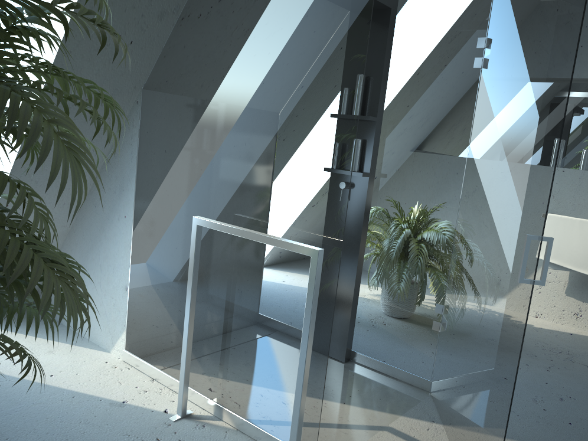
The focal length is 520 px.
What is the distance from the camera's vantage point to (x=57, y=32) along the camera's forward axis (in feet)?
6.81

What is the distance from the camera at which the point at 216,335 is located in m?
2.22

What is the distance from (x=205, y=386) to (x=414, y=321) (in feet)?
3.73

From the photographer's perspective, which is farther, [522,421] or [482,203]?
[522,421]

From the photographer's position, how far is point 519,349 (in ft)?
5.36

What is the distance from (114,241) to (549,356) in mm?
2802

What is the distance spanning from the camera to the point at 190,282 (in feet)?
6.95

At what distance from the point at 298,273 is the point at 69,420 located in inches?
43.9

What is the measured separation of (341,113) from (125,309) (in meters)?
1.56

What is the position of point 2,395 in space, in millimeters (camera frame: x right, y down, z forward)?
(-1244, 745, 2228)

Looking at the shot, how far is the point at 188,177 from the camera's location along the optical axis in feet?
7.52

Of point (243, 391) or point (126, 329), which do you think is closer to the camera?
point (243, 391)

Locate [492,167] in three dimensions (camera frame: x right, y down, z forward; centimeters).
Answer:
(80, -21, 212)

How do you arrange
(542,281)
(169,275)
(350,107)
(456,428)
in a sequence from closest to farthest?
(542,281) → (350,107) → (456,428) → (169,275)

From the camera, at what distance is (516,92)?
195 centimetres

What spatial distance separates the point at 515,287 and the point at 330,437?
1.01 m

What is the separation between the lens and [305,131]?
1877 millimetres

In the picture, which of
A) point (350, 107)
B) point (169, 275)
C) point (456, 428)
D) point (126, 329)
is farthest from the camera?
point (126, 329)

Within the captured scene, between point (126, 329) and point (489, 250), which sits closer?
point (489, 250)

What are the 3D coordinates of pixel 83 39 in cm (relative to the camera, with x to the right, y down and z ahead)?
(-85, -73, 211)

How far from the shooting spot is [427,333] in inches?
106

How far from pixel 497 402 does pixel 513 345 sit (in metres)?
0.22

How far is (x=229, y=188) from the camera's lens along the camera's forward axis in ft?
6.99
